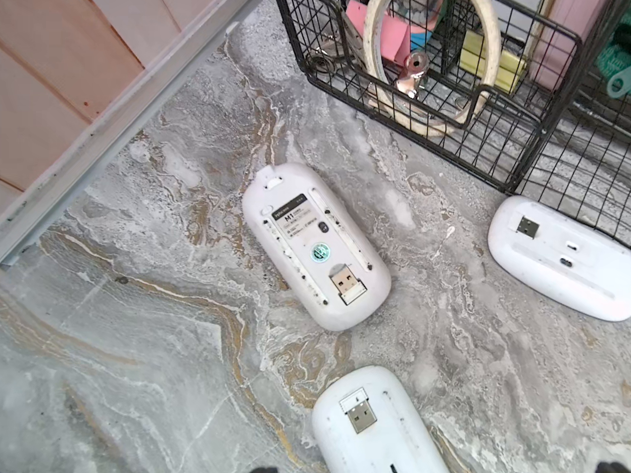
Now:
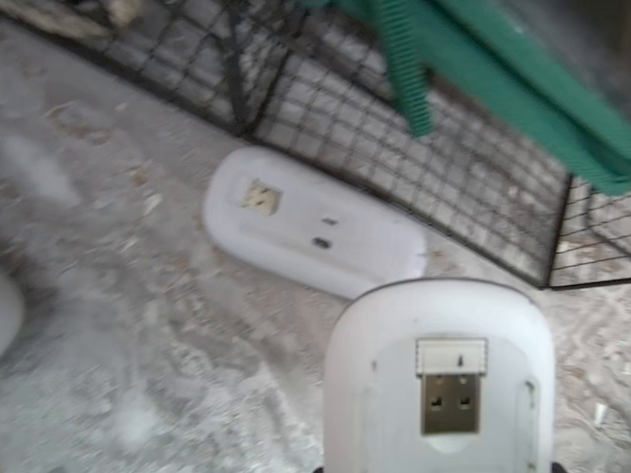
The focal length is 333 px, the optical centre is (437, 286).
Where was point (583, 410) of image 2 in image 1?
out of view
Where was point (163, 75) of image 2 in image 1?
[466, 156]
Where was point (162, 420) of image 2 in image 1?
[440, 377]
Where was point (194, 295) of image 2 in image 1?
[467, 293]
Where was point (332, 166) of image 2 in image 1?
[569, 213]
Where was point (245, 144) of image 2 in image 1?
[510, 195]
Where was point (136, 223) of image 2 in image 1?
[441, 242]
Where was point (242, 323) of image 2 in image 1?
[495, 319]
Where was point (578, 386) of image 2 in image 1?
out of view
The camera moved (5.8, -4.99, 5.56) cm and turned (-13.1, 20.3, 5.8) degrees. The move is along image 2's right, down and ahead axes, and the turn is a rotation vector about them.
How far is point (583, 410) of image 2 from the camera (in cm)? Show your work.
Match in image 1: out of view, so can't triangulate
Depth by eye ≈ 26.6 cm
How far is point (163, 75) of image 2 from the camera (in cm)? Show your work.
Match in image 1: (466, 156)
Lens distortion: small, but non-square pixels can throw off triangulation
Depth by eye ≈ 16.4 cm
